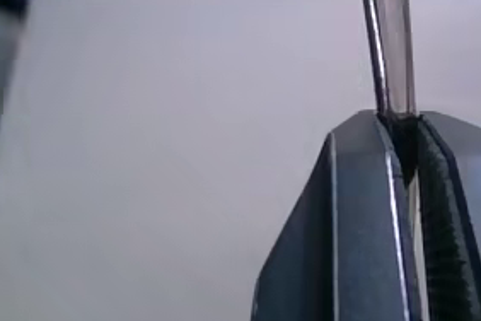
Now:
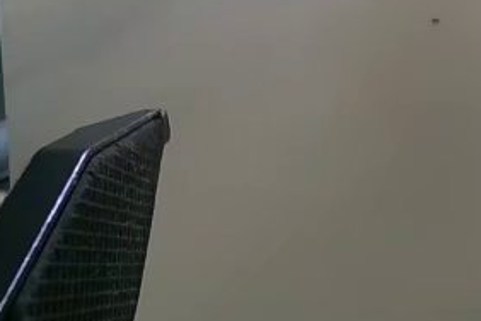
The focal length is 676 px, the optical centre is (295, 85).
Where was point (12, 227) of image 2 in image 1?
on the gripper
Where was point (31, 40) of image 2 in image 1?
out of view
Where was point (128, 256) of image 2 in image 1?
on the gripper
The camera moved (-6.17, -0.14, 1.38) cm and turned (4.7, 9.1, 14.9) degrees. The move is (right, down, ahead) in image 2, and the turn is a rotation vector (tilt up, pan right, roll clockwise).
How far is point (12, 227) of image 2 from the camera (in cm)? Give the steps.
Match in image 1: it moves with the camera, so can't triangulate
Depth by eye ≈ 6.6 cm
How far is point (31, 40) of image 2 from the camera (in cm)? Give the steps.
Match in image 1: out of view, so can't triangulate
Depth by eye ≈ 33.8 cm
